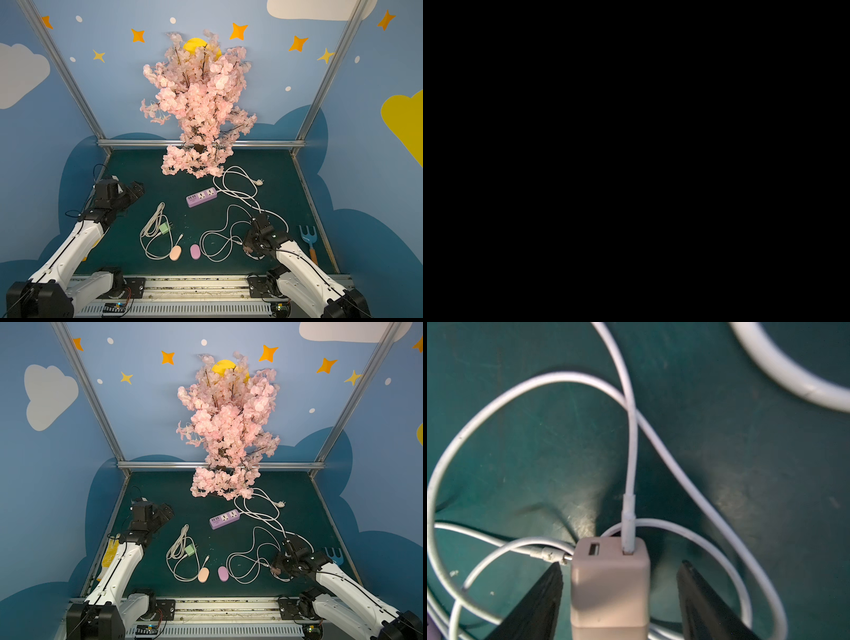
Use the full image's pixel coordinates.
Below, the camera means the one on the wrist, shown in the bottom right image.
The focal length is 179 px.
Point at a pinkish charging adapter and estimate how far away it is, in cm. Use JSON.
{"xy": [610, 585], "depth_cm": 8.4}
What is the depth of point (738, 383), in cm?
8.7
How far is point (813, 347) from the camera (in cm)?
7.8
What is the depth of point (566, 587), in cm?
13.3
